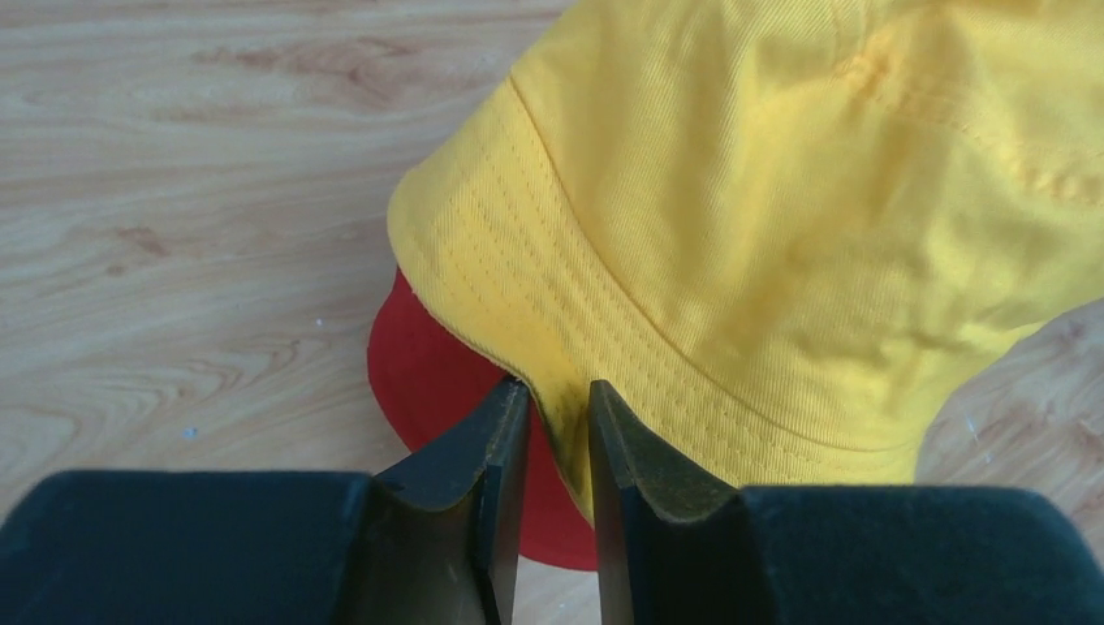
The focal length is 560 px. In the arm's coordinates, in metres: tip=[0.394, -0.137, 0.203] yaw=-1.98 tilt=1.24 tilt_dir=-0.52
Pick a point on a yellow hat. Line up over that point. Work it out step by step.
Yellow hat: at (753, 215)
Going straight down, the gripper lands at: (559, 387)
Offset right in the picture ≈ 0.052 m
Offset up in the picture ≈ 0.051 m
Picture right, in the arm's axes = (cos(yaw), sin(yaw)) = (cos(-1.98), sin(-1.98)) = (-0.398, -0.917)
Picture up, in the arm's axes = (-sin(yaw), cos(yaw)) = (0.917, -0.398)
Move = offset right · picture right + offset up · picture up = 0.052 · (-0.398, -0.917) + 0.051 · (0.917, -0.398) = (0.026, -0.068) m
New position = tip + move = (0.394, -0.137) + (0.026, -0.068) = (0.420, -0.205) m
Length of the move = √(0.026² + (-0.068)²) = 0.073 m
Already lined up (within 0.02 m)? 0.073 ≥ 0.02, so no
